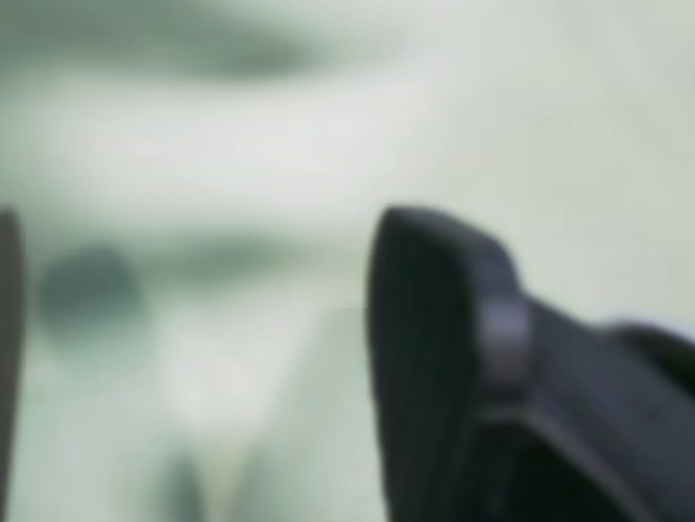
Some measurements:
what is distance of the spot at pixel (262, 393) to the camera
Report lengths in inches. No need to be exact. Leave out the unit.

8

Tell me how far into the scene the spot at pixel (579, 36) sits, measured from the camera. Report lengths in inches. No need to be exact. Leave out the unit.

8

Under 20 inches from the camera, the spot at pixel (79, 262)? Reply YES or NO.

YES

